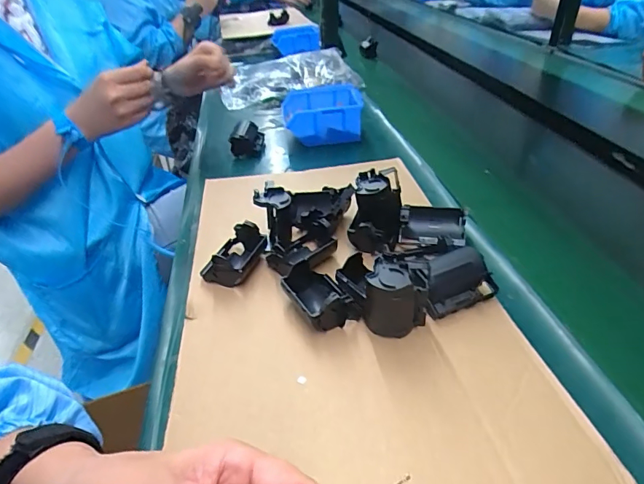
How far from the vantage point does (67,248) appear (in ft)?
2.289

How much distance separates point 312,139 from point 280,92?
0.267 metres

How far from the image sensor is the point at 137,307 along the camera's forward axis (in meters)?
0.772

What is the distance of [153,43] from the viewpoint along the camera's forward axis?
1.385 m

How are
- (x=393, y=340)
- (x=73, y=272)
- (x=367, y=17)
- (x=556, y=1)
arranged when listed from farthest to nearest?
(x=367, y=17) → (x=556, y=1) → (x=73, y=272) → (x=393, y=340)

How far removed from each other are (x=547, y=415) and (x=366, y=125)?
626mm

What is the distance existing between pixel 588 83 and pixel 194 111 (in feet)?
3.196

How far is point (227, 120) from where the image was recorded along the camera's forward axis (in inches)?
36.01

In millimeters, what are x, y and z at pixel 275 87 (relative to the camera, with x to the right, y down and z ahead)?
(-107, -355, 1005)

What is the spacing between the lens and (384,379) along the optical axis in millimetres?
353

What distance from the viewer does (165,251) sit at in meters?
0.718

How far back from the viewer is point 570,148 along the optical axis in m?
0.809

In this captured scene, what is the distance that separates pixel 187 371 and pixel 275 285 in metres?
0.124

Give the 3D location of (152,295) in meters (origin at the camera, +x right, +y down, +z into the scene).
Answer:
(-0.296, 0.094, 0.762)

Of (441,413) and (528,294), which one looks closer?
(441,413)

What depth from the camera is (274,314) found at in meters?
0.424

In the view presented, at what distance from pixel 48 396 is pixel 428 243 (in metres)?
0.372

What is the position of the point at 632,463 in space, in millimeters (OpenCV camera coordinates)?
(203, 145, 284)

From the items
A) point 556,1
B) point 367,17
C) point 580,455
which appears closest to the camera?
point 580,455

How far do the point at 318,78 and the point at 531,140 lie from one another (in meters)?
0.474

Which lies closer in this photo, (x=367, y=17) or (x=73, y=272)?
(x=73, y=272)

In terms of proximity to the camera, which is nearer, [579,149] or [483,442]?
[483,442]

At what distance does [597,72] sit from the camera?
3.474 ft
